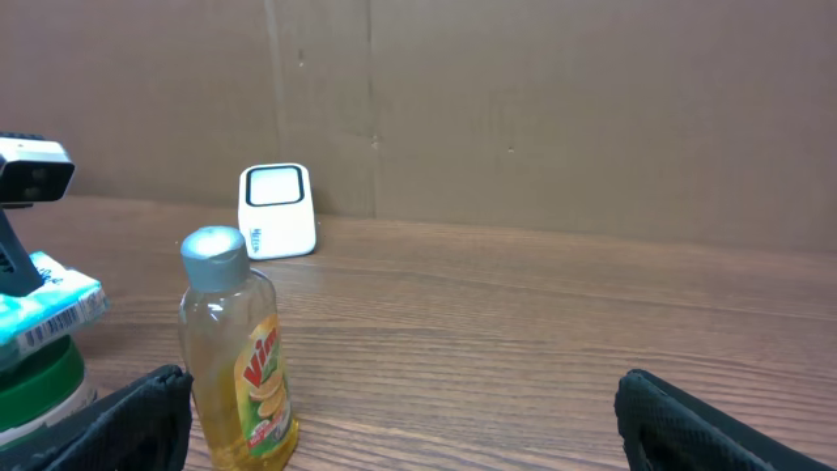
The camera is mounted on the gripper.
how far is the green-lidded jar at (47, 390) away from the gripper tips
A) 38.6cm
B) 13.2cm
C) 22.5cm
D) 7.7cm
C
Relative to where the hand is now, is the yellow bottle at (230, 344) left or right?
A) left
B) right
A
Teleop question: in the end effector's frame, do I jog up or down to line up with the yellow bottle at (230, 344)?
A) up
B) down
B
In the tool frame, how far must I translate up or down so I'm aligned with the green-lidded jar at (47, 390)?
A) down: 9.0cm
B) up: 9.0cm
A
